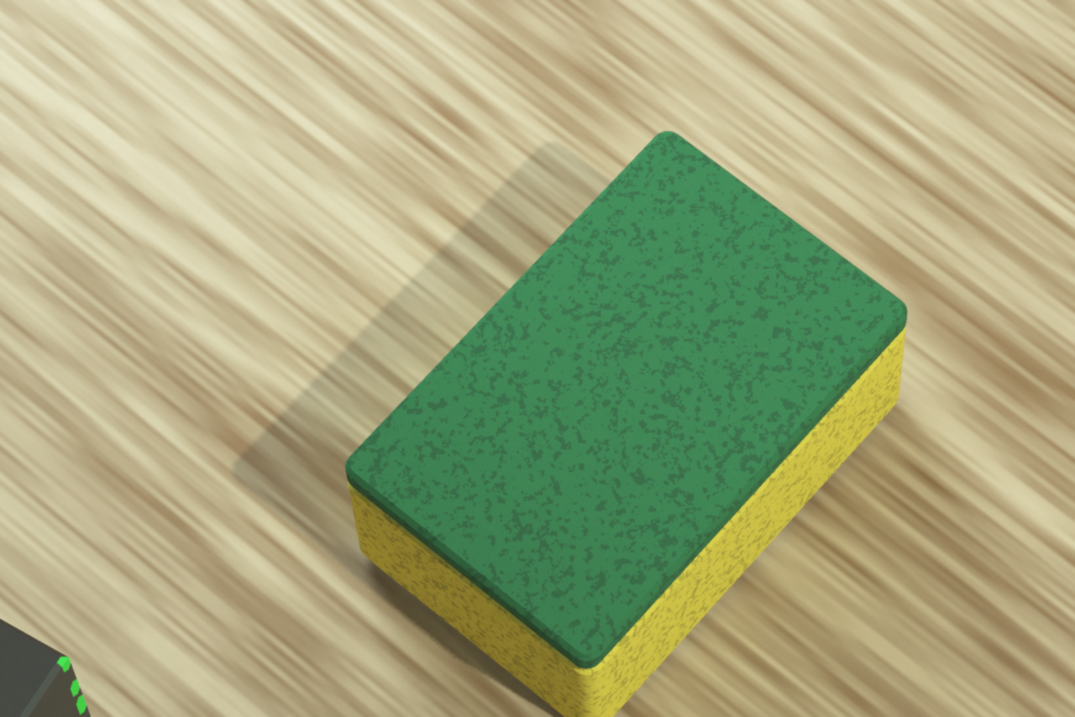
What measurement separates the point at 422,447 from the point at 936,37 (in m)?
0.152

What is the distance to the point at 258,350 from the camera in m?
0.833

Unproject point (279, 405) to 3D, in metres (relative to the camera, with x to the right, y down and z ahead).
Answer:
(-0.050, 0.009, 0.828)

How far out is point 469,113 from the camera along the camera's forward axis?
0.853 m

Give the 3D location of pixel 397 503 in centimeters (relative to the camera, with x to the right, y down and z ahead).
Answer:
(-2.5, 2.6, 77.4)

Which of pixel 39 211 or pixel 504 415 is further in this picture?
pixel 39 211

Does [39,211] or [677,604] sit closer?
[677,604]

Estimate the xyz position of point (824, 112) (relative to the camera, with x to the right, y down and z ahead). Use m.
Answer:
(0.057, -0.049, 0.851)

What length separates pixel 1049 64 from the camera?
85.4cm

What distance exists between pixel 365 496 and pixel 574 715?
57 mm

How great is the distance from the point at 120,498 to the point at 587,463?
0.329 ft

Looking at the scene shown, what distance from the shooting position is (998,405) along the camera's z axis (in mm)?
823

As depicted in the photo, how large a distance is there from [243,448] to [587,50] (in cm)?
11.0

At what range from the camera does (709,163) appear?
31.54 inches

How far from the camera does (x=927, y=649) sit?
802 mm

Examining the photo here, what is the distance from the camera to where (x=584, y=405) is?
781mm

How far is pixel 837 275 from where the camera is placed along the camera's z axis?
0.790 metres

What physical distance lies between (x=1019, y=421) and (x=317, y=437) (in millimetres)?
136

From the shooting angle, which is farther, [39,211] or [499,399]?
[39,211]

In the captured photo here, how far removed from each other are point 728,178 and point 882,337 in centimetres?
4.3

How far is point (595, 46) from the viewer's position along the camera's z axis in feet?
2.818
